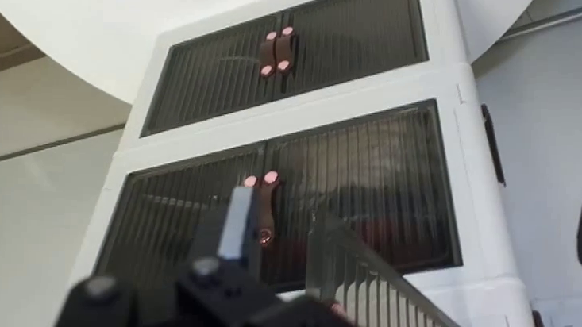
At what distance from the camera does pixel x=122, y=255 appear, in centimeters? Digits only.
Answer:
63.9
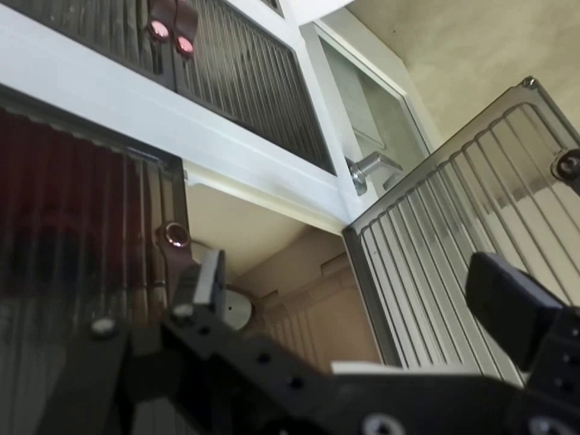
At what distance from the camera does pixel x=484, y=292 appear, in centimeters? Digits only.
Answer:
15.4
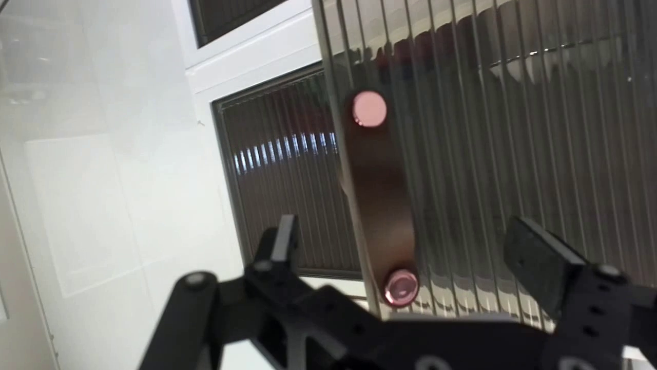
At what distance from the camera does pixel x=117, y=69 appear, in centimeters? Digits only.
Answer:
108.1
